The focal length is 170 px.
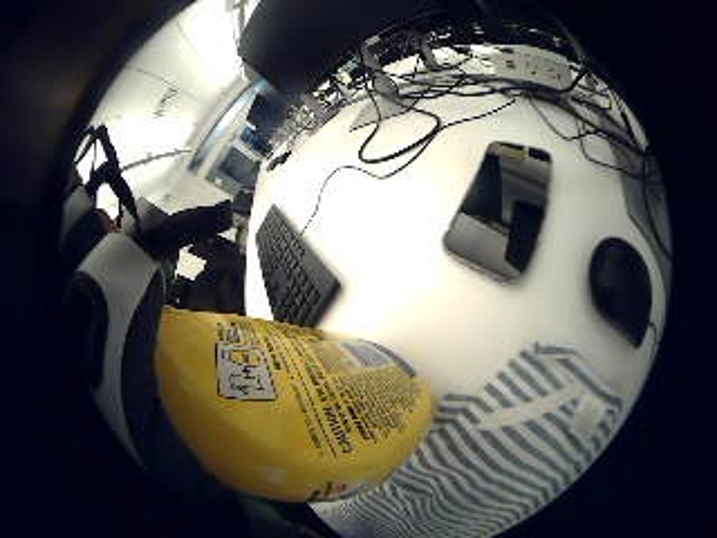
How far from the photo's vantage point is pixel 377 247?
0.575 feet

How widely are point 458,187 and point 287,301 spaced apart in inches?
9.36

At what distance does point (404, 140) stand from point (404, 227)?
15.3 cm

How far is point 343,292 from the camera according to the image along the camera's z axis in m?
0.18

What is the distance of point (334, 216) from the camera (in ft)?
0.78

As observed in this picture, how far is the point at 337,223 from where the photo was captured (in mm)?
230

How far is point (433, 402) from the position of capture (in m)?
0.09

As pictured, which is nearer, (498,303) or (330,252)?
(498,303)

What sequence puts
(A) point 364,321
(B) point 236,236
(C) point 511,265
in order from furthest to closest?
(B) point 236,236, (A) point 364,321, (C) point 511,265

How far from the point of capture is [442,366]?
3.94 inches

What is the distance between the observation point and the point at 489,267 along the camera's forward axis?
101mm

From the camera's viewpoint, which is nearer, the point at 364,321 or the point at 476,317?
the point at 476,317

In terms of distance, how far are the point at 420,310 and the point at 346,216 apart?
155mm

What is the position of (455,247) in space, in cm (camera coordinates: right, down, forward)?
(7.1, -0.9, 12.0)

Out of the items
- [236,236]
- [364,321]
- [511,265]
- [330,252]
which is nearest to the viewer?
[511,265]

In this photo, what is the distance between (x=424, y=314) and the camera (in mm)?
123

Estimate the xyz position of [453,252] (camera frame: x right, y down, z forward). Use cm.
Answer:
(6.9, -0.5, 12.0)

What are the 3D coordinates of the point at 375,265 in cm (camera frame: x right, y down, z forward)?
(1.1, 0.7, 16.9)

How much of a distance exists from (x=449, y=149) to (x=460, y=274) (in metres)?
0.15

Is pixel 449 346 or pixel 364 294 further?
pixel 364 294

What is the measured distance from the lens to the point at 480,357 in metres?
0.09

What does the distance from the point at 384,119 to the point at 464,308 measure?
351mm

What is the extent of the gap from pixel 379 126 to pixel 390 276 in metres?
0.29
